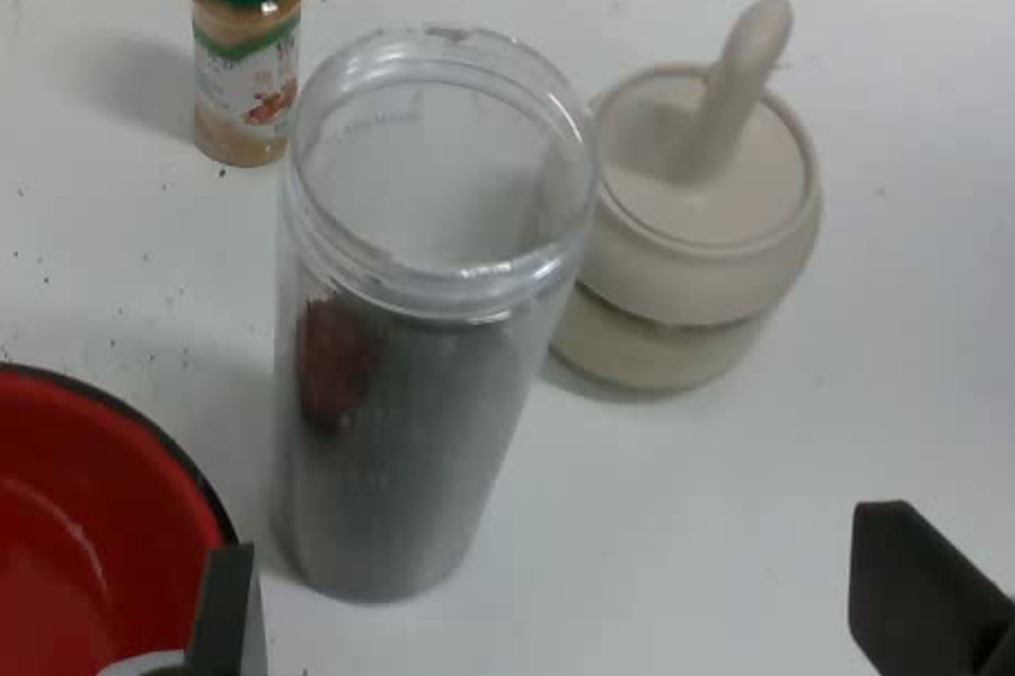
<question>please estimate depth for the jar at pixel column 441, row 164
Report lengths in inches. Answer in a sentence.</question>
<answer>The distance from the camera to the jar at pixel column 441, row 164 is 10.9 in.</answer>
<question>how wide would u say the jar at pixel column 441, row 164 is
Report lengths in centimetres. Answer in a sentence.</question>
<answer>From the image, the width of the jar at pixel column 441, row 164 is estimated at 5.9 cm.</answer>
